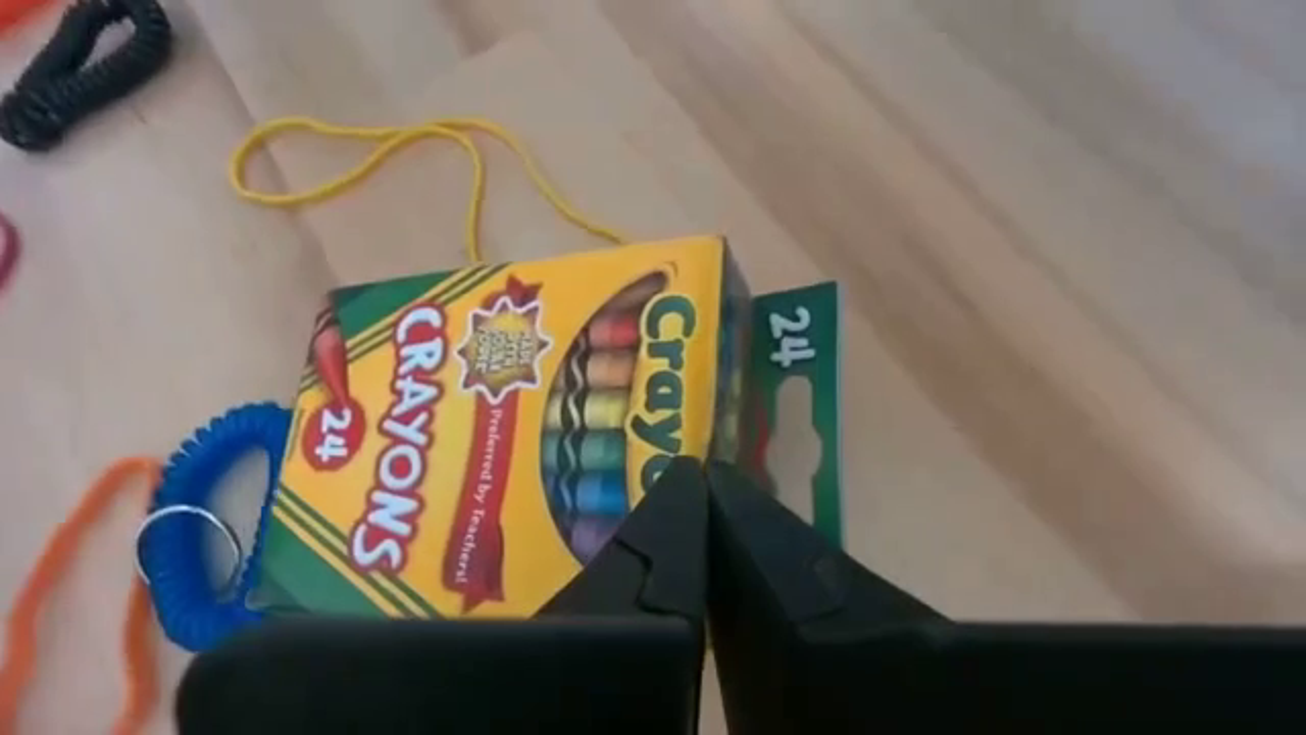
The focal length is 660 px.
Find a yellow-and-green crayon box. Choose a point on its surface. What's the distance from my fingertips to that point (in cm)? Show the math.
Where the fingertips would meet: at (712, 484), depth ≈ 10.9 cm
Yellow-and-green crayon box: at (537, 376), depth ≈ 12.7 cm
Ahead = object depth - fingertip depth = 12.7 - 10.9 = 1.8 cm
Right of the fingertips ≈ -3.2 cm
Down from the fingertips ≈ -1.8 cm
Straight-line distance = sqrt(ahead^2 + right^2 + down^2) = sqrt(1.8^2 + (-3.2)^2 + (-1.8)^2) = 4.1 cm
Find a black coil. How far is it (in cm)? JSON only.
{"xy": [66, 88], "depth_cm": 21.1}
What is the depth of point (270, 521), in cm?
13.4
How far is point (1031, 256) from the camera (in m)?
0.18
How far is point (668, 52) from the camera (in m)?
0.21
